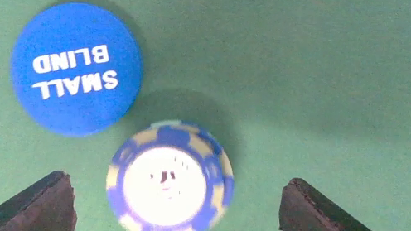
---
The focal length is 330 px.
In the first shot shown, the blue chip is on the left.
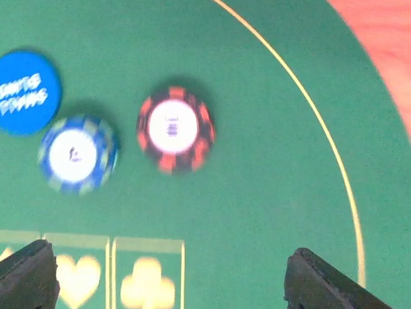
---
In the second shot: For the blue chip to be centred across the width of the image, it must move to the right.
